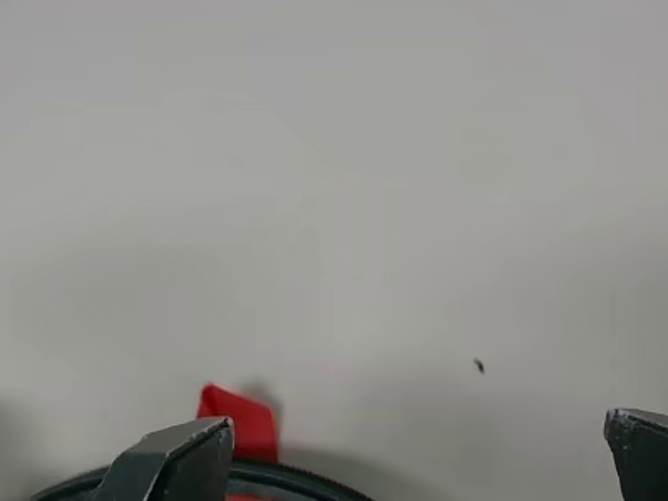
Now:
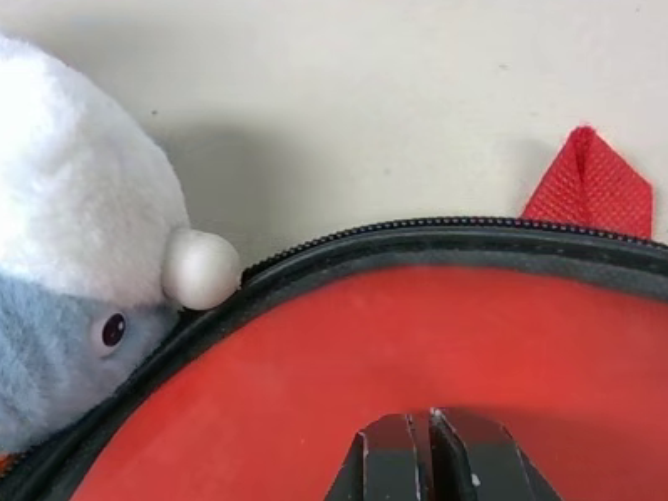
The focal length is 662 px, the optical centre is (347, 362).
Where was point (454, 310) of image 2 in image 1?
out of view
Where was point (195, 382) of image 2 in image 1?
out of view
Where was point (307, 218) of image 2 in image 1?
[58, 456]
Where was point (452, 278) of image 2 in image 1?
hidden
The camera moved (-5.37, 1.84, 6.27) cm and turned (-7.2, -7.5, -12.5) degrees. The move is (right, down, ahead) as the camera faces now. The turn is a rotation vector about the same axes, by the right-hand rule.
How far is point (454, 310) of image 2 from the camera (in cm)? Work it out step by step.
In image 1: out of view, so can't triangulate
Depth ≈ 11.8 cm
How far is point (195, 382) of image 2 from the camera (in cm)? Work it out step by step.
In image 1: out of view, so can't triangulate
Depth ≈ 11.9 cm
